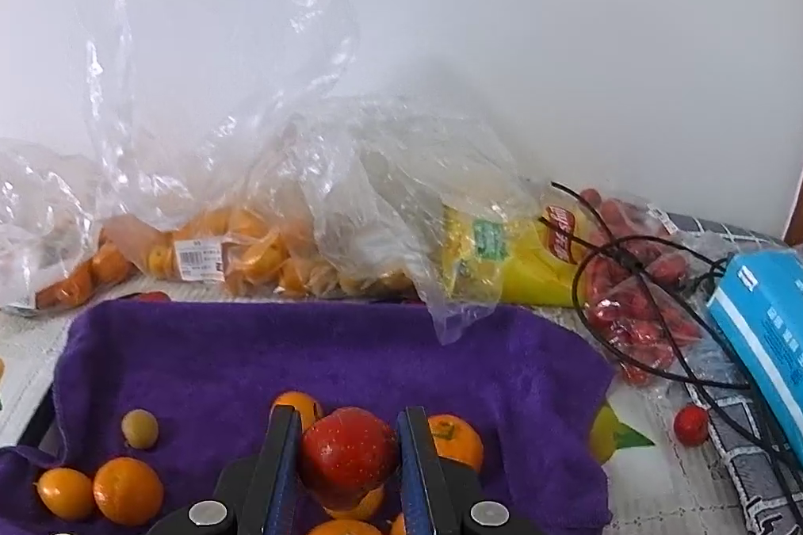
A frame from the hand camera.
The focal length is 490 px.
Identify whichever of the purple towel-lined tray seen at (209, 371) and the small red apple-like fruit seen at (349, 445) lies farther from the camera. purple towel-lined tray
What's the small red apple-like fruit seen at (349, 445)'s width? Give it in cm. Leave out the unit. 2.4
